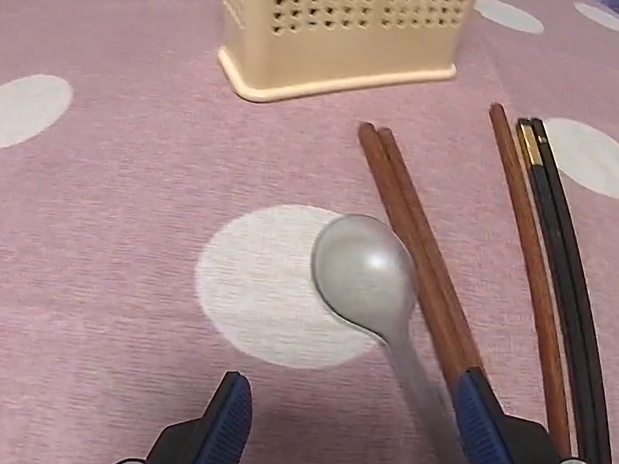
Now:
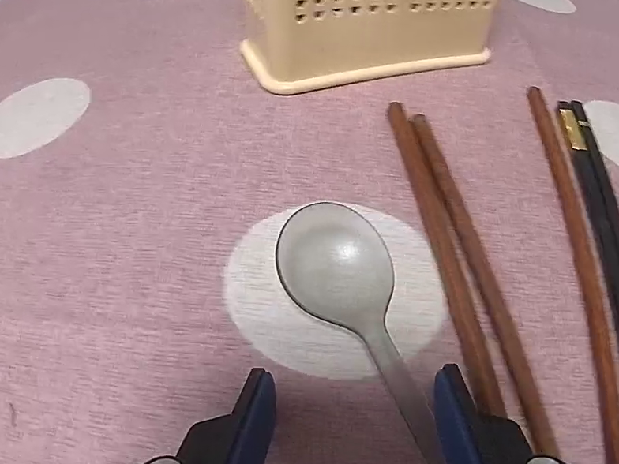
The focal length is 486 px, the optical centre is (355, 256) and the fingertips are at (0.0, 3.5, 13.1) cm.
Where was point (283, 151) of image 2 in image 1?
[256, 156]
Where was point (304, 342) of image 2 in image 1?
[271, 333]
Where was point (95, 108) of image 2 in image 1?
[78, 106]
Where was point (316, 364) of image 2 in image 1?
[283, 354]
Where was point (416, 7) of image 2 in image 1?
[387, 24]
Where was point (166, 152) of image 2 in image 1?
[145, 152]
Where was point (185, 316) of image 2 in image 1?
[160, 306]
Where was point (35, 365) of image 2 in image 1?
[16, 349]
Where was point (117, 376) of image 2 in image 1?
[95, 361]
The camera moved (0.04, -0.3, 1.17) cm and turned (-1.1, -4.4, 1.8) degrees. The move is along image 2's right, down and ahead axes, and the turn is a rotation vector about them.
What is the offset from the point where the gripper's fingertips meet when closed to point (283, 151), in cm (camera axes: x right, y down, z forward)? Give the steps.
In image 1: (256, 156)
Lens distortion: small
With the camera's turn undone = (256, 156) rotated by (1.1, 4.4, -1.8) degrees = (291, 150)
Parallax in x = 291 - 283 = 8 px, too small to triangulate
Estimated depth: about 19.1 cm
Right of the camera = (x - centre x) * depth / focal length = (283 - 355) * 19.1 / 486 = -2.8 cm
Down from the camera = (y - centre y) * depth / focal length = (151 - 256) * 19.1 / 486 = -4.1 cm
From the fingertips = (right, down, depth) - fingertips = (-2.8, -4.1, 19.1) - (0.0, 3.5, 13.1) = (-2.8, -7.6, 6.0) cm
If I closed now, would that point be between the fingertips? no
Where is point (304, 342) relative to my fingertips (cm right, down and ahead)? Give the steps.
In image 1: (271, 333)
Lens distortion: small
With the camera's turn undone = (271, 333) rotated by (1.1, 4.4, -1.8) degrees = (311, 325)
Parallax in y = 325 - 342 = -17 px
Pixels from centre = 325 - 256 = 69 px
Depth = (focal length * move down - pixels from centre * move ahead) / parallax = (486 * (-0.3) - 69 * 1.17) / (-17) = (-145.8 - 80.73) / (-17) = -226.53 / (-17) = 13.3 cm
Right of the camera = (x - centre x) * depth / focal length = (304 - 355) * 13.3 / 486 = -1.4 cm
Down from the camera = (y - centre y) * depth / focal length = (342 - 256) * 13.3 / 486 = 2.4 cm
From the fingertips = (right, down, depth) - fingertips = (-1.4, 2.4, 13.3) - (0.0, 3.5, 13.1) = (-1.4, -1.1, 0.2) cm
If I closed now, would that point be between the fingertips? maybe
